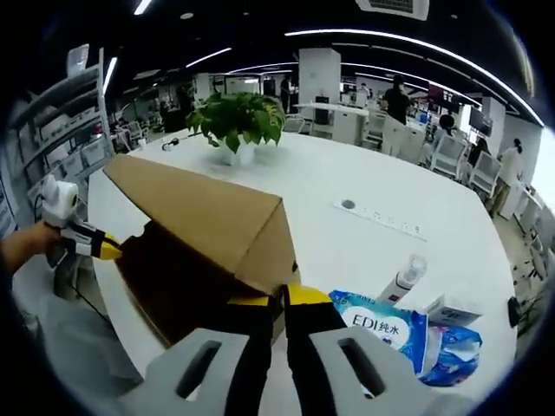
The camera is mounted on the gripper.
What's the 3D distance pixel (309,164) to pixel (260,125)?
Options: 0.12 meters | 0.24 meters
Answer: 0.24 meters
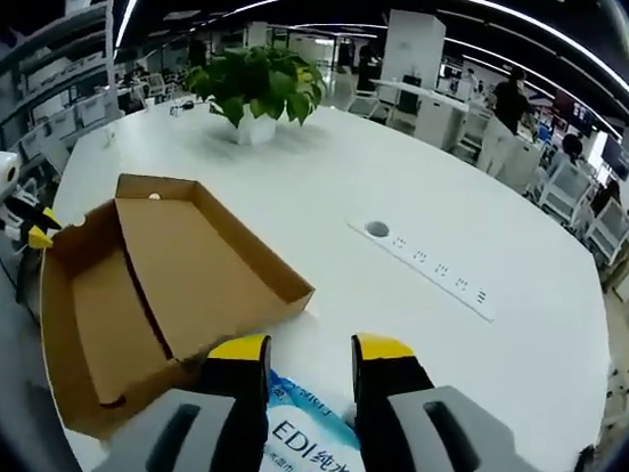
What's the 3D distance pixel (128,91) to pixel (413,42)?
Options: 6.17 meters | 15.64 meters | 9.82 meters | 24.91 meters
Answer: 6.17 meters
